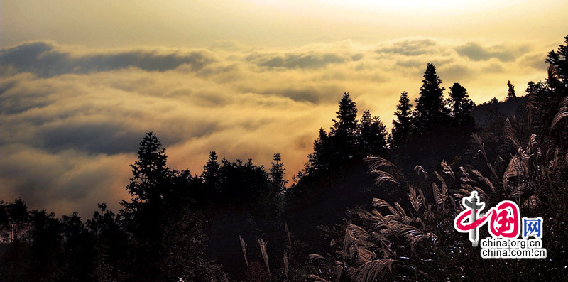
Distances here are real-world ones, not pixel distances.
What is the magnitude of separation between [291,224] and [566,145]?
123 feet

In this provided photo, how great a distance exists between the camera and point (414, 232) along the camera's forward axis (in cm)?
585

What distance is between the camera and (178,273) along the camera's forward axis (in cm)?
2127

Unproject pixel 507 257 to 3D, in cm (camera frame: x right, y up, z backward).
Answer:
(277, -144, -498)

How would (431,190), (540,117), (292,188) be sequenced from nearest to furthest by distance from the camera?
(540,117) → (431,190) → (292,188)

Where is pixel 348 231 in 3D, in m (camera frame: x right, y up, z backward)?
(0.93, -1.30, -5.81)

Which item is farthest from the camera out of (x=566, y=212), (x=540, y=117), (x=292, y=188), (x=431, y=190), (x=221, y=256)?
(x=292, y=188)

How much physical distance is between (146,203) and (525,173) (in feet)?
68.3

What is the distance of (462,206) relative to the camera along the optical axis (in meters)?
6.61

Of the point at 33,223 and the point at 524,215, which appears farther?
the point at 33,223

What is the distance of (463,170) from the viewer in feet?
23.0

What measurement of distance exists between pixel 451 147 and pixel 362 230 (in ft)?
132

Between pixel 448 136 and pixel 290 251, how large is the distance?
39.8 metres

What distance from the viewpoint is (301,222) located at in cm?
4406

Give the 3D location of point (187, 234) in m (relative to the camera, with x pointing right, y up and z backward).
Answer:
(-5.35, -5.18, -22.23)

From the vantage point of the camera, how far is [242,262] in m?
39.3

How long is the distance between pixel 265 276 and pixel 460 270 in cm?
1822

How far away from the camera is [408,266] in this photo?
5648 millimetres

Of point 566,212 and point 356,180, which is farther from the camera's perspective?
point 356,180

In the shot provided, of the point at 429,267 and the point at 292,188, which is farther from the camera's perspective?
the point at 292,188

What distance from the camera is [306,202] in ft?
161

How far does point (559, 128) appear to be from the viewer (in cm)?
761

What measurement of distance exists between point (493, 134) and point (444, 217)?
39053 mm
